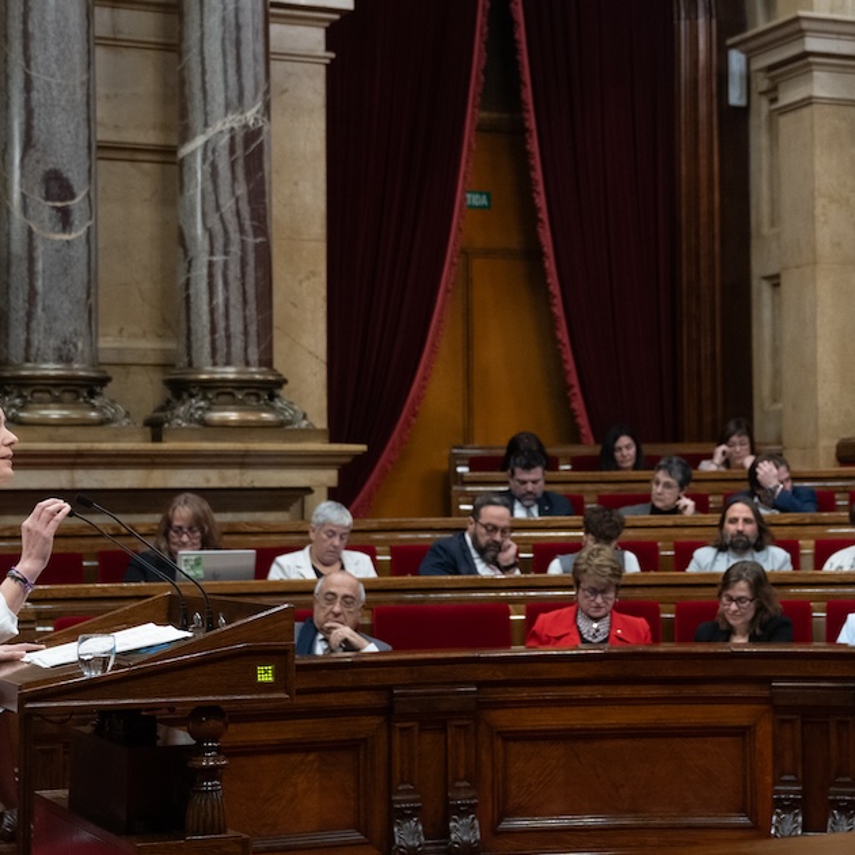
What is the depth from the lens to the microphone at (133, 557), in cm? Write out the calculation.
Edge pixels: (75, 497), (207, 623)
Actual size across the view ≈ 33.8 cm
Size in pixels = √((207 − 75)² + (623 − 497)²) = 182 px
Focal length ≈ 1850 px
Distance from the camera = focal length × actual size / size in pixels = 1850 × 33.8 / 182 = 343.6 cm
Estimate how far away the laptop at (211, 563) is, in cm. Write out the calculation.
Edge pixels: (177, 566), (255, 564)
Actual size across the view ≈ 26.2 cm
Size in pixels = √((255 − 177)² + (566 − 564)²) = 78 px
Distance from the camera = focal length × actual size / size in pixels = 1850 × 26.2 / 78 = 621.4 cm
